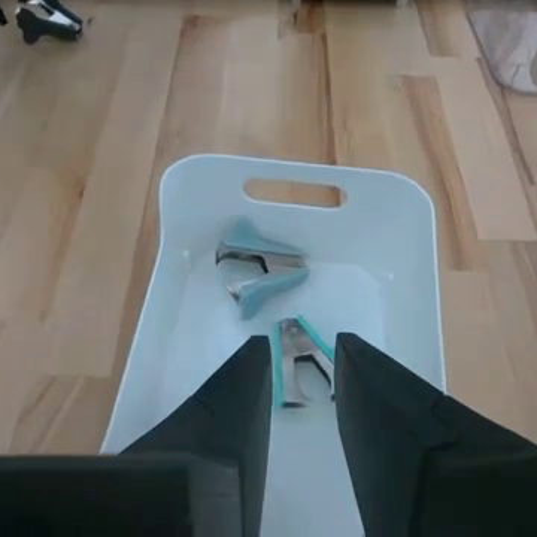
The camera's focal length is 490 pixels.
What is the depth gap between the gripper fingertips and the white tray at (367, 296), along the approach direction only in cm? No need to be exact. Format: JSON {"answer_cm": 18}
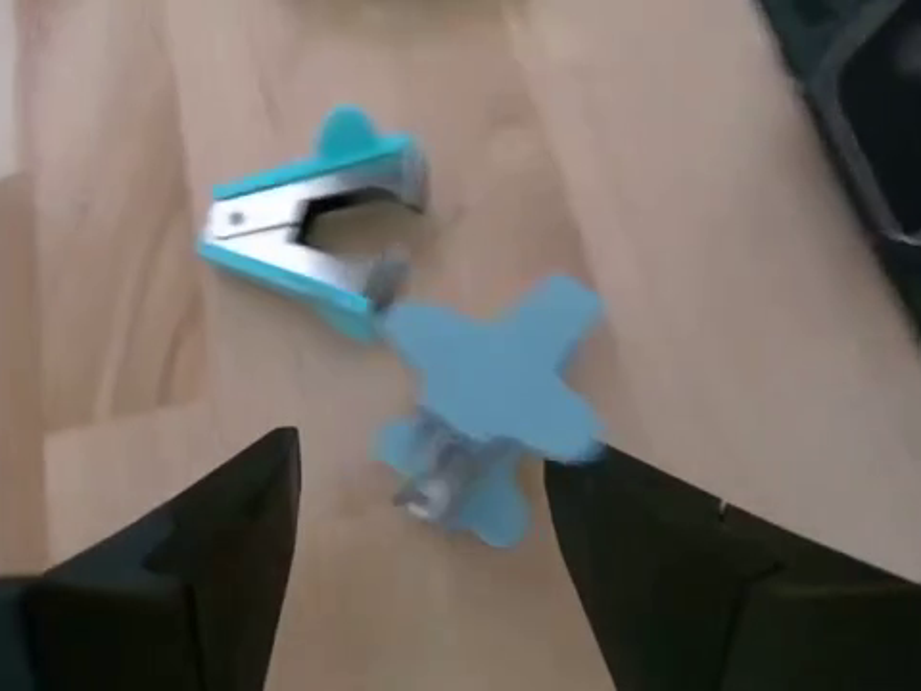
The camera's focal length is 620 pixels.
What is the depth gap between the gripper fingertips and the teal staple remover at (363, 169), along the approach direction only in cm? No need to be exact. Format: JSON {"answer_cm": 5}
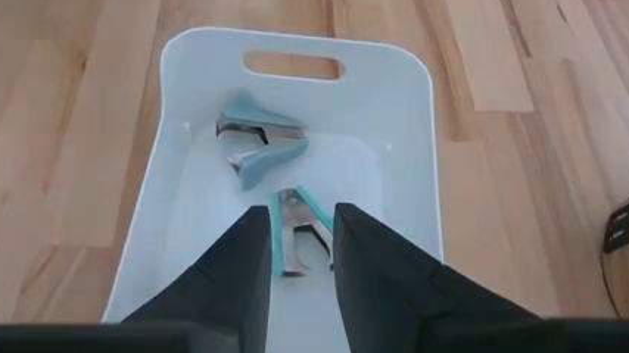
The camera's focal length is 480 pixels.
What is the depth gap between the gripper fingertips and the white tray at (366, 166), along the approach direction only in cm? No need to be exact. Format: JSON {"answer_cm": 18}
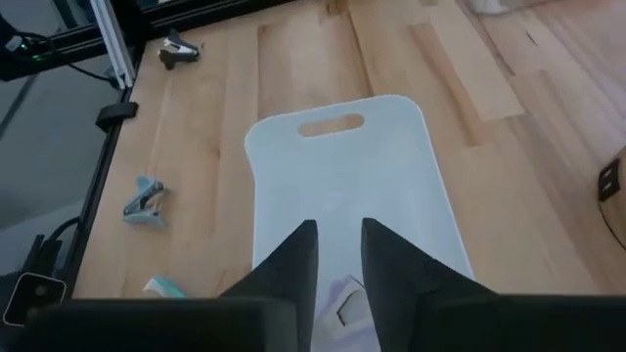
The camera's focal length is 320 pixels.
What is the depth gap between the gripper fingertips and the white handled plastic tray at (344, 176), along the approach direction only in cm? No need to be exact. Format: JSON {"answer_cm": 19}
